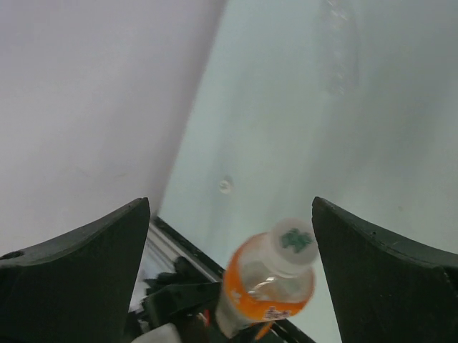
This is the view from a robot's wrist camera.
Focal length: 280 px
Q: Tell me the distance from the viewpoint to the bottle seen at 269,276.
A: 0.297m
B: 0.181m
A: B
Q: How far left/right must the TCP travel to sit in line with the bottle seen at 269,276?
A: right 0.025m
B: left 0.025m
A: A
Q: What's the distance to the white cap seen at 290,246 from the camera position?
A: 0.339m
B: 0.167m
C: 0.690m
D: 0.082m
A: B
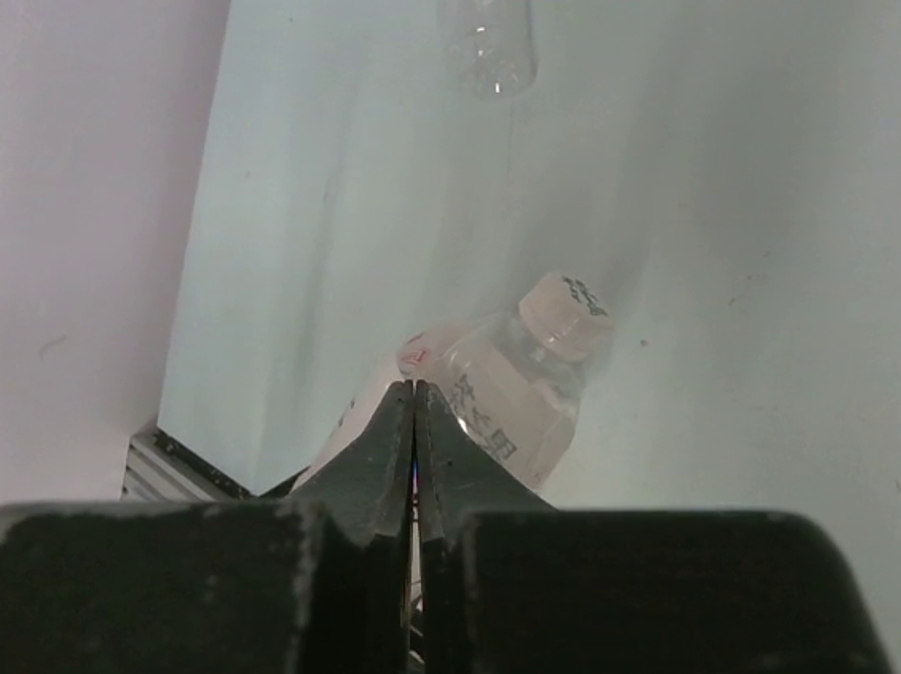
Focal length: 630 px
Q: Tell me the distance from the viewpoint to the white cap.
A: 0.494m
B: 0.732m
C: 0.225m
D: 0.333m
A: C
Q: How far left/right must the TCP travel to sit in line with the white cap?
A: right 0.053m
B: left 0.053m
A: A
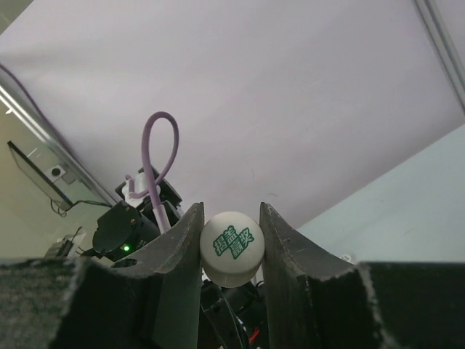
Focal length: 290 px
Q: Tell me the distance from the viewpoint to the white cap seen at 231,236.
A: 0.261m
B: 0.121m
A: B
